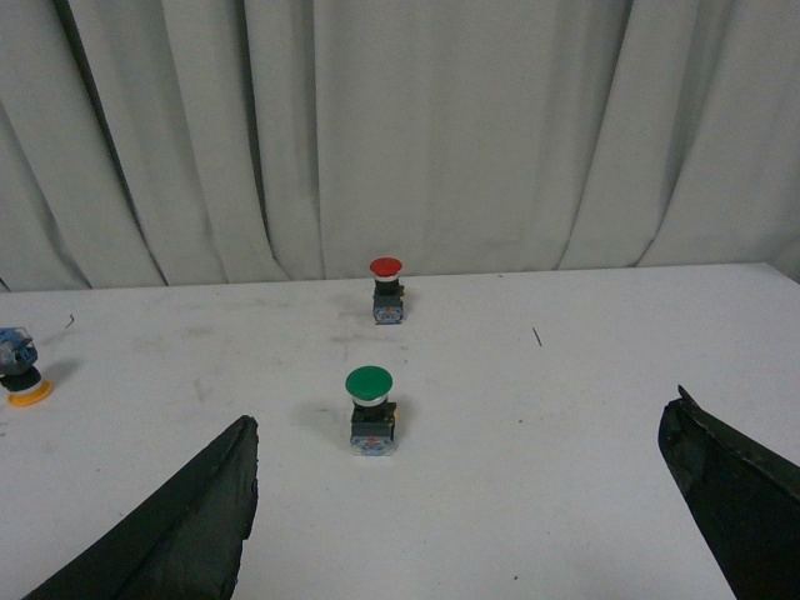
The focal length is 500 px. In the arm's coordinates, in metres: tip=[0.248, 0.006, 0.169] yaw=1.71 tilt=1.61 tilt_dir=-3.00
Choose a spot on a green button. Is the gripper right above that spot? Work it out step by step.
Green button: at (368, 410)
Where the gripper would land: below the picture
Error right in the picture ≈ -0.041 m
Error up in the picture ≈ 0.235 m
Picture right, in the arm's axes = (cos(yaw), sin(yaw)) = (cos(1.71), sin(1.71)) = (-0.139, 0.990)
Picture up, in the arm's axes = (-sin(yaw), cos(yaw)) = (-0.990, -0.139)
Move = error right * picture right + error up * picture up = -0.041 * (-0.139, 0.990) + 0.235 * (-0.990, -0.139) = (-0.227, -0.073) m
Target = tip + move = (0.248, 0.006) + (-0.227, -0.073) = (0.021, -0.067) m
Length of the move = sqrt((-0.227)^2 + (-0.073)^2) = 0.238 m
Lined up (within 0.02 m)? 0.238 >= 0.02, so no
